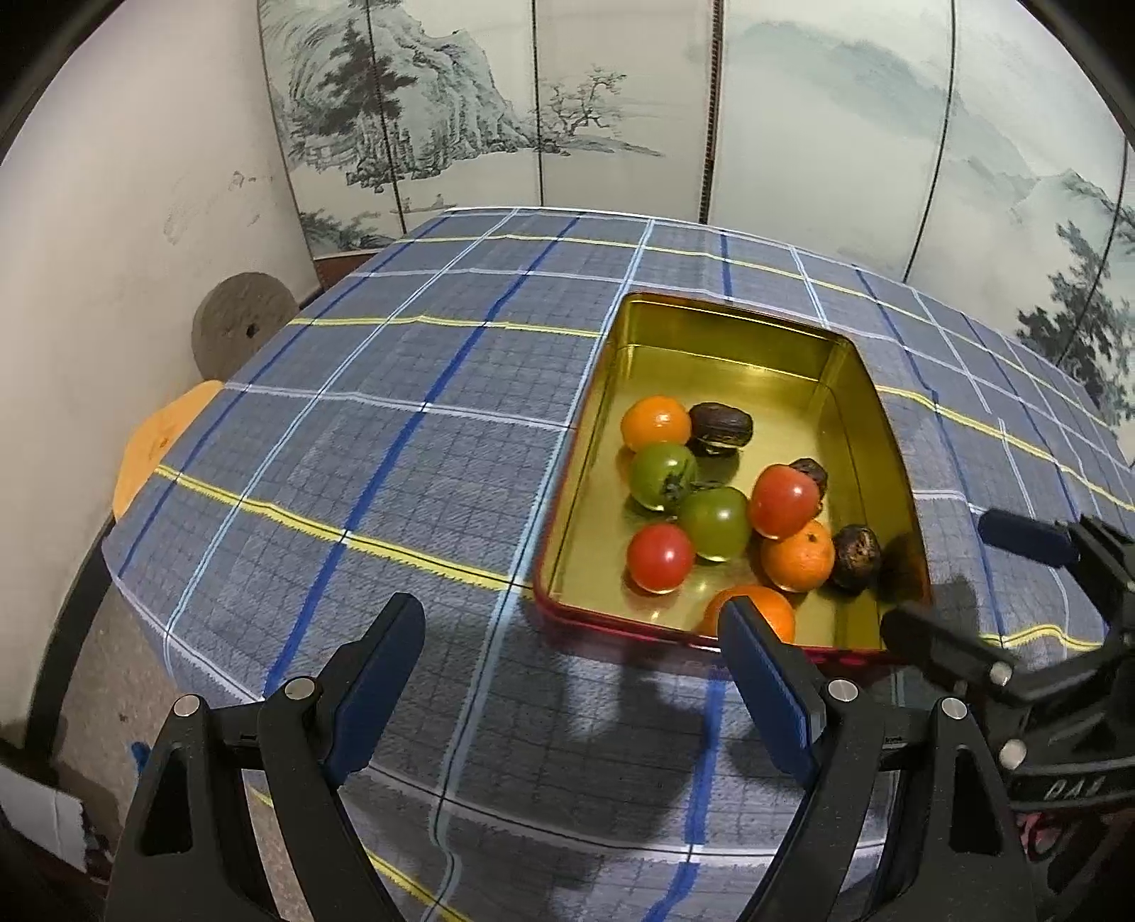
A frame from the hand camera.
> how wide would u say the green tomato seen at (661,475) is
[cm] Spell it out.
three centimetres
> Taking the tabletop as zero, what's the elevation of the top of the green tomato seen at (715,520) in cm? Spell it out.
three centimetres
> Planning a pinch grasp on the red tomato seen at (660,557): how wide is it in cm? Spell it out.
three centimetres
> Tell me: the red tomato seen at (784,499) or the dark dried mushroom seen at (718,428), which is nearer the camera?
the red tomato
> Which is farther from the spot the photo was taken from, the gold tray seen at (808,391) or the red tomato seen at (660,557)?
the gold tray
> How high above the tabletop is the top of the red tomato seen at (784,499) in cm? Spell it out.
five centimetres
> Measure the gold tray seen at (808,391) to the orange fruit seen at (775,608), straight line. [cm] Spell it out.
twenty centimetres
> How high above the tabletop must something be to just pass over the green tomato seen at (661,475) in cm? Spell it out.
three centimetres
